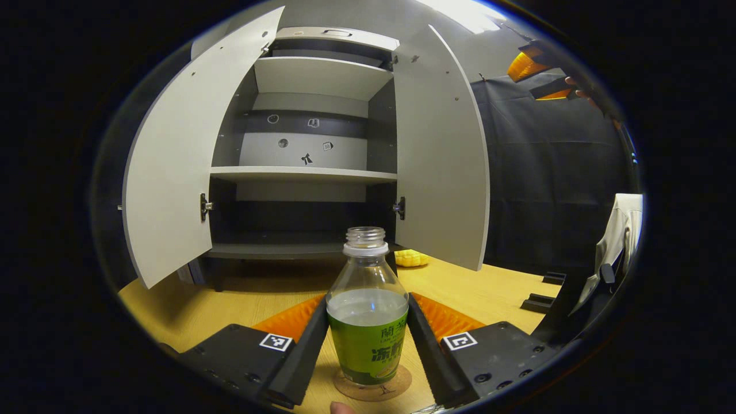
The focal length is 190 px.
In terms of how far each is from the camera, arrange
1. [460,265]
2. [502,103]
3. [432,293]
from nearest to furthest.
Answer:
[460,265] < [432,293] < [502,103]

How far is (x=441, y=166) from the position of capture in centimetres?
32.0

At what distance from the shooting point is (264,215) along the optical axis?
56.5 cm

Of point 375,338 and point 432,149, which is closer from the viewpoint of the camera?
point 375,338

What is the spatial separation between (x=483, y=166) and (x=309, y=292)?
47.2 cm

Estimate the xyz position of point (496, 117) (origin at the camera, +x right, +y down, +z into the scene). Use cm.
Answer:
(87.4, -71.0, 86.7)

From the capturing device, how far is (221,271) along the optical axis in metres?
0.380

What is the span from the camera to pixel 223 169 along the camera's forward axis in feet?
0.971

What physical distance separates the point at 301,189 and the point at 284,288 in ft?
1.233

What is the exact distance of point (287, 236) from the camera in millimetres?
511

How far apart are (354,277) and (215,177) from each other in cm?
43.3

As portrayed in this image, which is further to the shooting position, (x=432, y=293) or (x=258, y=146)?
(x=258, y=146)

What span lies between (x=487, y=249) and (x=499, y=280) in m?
0.715

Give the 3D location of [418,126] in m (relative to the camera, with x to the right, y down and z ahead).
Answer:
(0.119, -0.218, 0.379)

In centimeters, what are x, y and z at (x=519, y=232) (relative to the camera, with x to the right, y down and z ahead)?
(91.5, 16.1, 82.2)

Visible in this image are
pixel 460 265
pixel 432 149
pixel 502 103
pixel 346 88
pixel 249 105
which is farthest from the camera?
pixel 502 103

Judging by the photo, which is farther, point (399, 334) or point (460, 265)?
point (460, 265)

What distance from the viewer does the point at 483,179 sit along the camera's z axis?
238mm

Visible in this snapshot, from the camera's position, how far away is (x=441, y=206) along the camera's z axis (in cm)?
32.3

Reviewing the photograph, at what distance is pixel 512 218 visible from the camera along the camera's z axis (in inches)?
34.27

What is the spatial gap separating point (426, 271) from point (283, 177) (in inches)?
20.81

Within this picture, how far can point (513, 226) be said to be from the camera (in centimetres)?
86.3

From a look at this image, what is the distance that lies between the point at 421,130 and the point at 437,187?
0.160m
